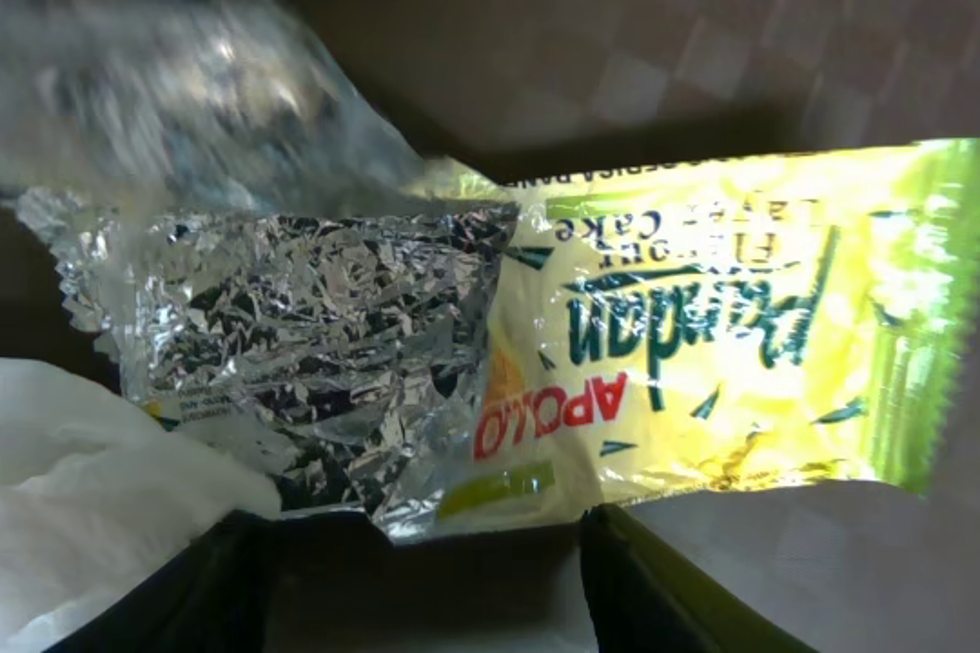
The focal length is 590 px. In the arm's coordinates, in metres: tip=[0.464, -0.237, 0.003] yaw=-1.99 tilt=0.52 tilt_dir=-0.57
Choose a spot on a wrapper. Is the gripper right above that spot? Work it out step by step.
Wrapper: pixel (570, 345)
Where the gripper would land: (423, 535)
Offset right in the picture ~ 0.022 m
Offset up in the picture ~ 0.031 m
Picture right, in the arm's axes = (cos(yaw), sin(yaw)) = (cos(-1.99), sin(-1.99)) = (-0.407, -0.913)
Picture up, in the arm's axes = (-sin(yaw), cos(yaw)) = (0.913, -0.407)
Move = offset right * picture right + offset up * picture up = 0.022 * (-0.407, -0.913) + 0.031 * (0.913, -0.407) = (0.019, -0.033) m
Goal = tip + move = (0.464, -0.237) + (0.019, -0.033) = (0.483, -0.270) m
Distance to move = sqrt(0.019**2 + (-0.033)**2) = 0.038 m
Lined up (within 0.02 m)? 0.038 >= 0.02, so no
